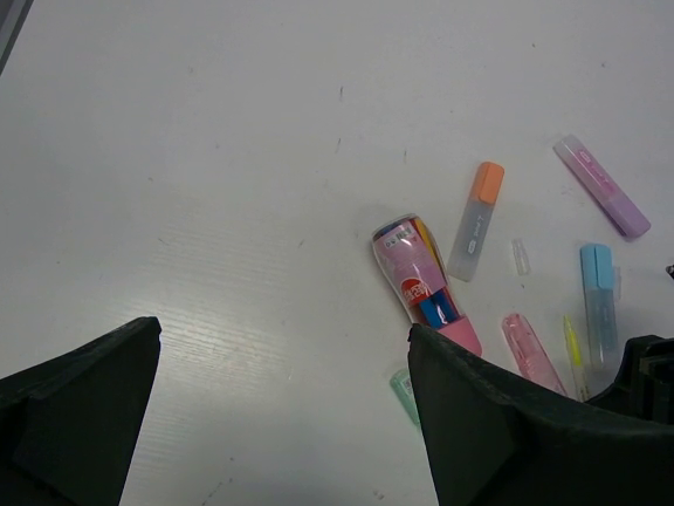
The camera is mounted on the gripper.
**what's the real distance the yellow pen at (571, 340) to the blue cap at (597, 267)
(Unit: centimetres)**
7 centimetres

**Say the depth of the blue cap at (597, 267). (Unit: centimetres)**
41 centimetres

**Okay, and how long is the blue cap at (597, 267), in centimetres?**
4 centimetres

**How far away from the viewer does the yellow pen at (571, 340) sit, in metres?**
0.41 metres

